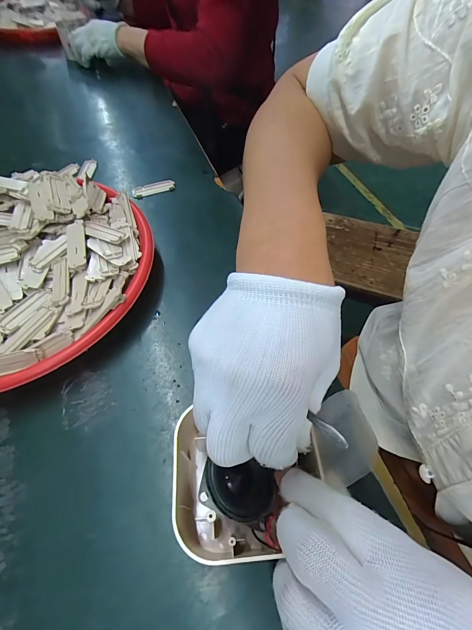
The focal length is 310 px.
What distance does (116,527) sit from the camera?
0.716 ft

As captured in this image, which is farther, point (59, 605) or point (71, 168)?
point (71, 168)

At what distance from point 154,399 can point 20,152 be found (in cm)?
49.7

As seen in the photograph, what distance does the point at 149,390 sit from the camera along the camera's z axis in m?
0.273

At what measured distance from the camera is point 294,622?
137 millimetres

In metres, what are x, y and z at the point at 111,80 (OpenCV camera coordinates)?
(-0.277, -0.522, 0.689)

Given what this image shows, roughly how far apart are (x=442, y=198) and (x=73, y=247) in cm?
32.3

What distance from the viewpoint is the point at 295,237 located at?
0.598 feet

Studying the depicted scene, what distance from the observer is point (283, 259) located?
0.574ft

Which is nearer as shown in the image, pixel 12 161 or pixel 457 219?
pixel 457 219

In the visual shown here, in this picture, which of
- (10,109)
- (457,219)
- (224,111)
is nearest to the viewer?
(457,219)

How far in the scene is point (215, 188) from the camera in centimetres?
44.1

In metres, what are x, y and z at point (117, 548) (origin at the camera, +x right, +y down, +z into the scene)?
(-0.081, 0.159, 0.211)

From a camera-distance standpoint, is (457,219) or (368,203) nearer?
(457,219)

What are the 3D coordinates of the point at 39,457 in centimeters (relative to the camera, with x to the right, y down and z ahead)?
(-15.3, 11.1, 24.0)

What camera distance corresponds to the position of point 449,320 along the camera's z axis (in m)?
0.193

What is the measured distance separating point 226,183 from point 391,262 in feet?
1.750

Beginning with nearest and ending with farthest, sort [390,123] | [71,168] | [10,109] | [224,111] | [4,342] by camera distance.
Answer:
[390,123] → [4,342] → [71,168] → [10,109] → [224,111]

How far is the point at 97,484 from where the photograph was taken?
0.232 m

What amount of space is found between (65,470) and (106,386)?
6.9 cm

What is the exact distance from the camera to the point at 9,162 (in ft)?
1.600

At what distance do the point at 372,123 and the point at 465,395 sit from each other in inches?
8.07

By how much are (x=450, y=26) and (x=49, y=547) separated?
41.4 cm
